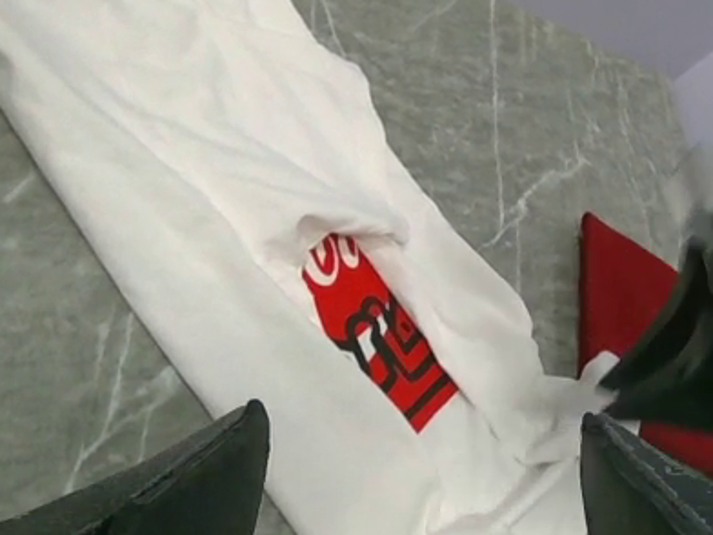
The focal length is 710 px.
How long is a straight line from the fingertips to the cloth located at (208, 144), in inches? Distance is 15.4 inches.
